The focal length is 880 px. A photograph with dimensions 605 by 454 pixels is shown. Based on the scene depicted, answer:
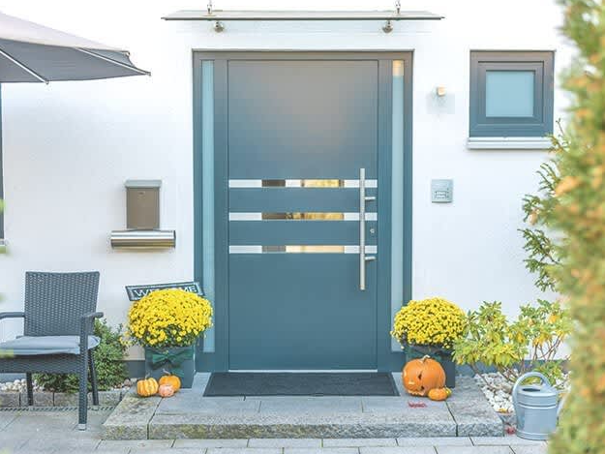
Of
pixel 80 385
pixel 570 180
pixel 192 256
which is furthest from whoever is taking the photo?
pixel 192 256

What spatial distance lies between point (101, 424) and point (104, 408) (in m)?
0.35

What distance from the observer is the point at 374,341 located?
6295mm

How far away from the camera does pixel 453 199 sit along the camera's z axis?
6.19 meters

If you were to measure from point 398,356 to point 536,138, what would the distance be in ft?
5.99

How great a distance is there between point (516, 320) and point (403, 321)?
0.95 metres

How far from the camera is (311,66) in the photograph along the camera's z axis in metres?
6.23

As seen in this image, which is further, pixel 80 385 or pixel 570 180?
pixel 80 385

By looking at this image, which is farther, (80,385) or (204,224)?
(204,224)

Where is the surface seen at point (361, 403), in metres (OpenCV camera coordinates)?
(0.37, 1.10, 5.50)

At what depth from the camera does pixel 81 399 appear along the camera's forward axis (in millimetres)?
5294

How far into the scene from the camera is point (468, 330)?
566cm

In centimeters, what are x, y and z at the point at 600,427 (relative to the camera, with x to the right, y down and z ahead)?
(72, 49, 212)

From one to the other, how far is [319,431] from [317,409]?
25 centimetres

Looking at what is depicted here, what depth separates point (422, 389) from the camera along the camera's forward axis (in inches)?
220

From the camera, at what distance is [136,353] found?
6.20 m

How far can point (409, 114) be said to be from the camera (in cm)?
621

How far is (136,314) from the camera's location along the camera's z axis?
566 centimetres

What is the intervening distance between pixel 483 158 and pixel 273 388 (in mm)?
2165

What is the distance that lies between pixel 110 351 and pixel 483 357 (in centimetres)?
246

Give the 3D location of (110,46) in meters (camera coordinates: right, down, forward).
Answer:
(-1.14, -1.07, 5.23)

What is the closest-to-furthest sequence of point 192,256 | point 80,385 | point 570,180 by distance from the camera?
point 570,180 < point 80,385 < point 192,256

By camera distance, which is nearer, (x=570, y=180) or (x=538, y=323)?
(x=570, y=180)
